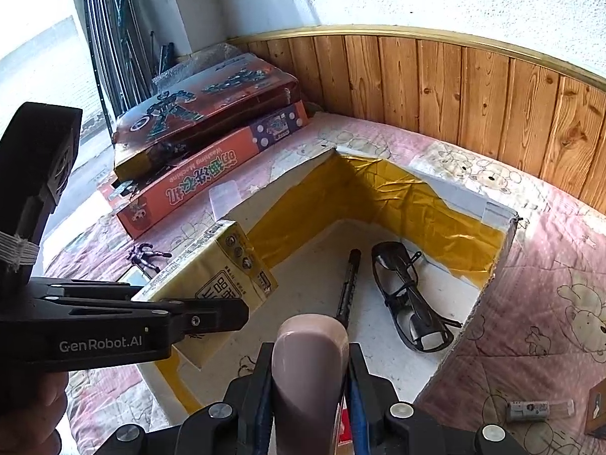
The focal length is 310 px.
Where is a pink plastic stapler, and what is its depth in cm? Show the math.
Location: (306, 393)
Endpoints: (273, 387), (341, 395)
Span in pixels = √((341 − 273)² + (395 − 387)²) = 68 px
Real span ≈ 2.2 cm
Distance = focal length × real span ÷ span in pixels = 310 × 2.2 ÷ 68 = 10.0 cm
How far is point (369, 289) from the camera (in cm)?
34.5
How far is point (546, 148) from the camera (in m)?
0.391
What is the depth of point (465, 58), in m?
0.394
